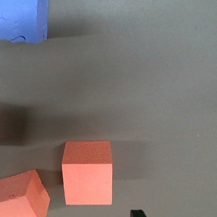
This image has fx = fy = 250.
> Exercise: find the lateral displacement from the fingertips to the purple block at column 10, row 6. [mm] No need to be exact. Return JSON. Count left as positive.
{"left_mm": 46}
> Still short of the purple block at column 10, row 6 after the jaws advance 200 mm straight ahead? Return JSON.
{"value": false}
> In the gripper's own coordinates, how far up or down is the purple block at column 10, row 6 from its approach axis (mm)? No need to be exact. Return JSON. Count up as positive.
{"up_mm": 157}
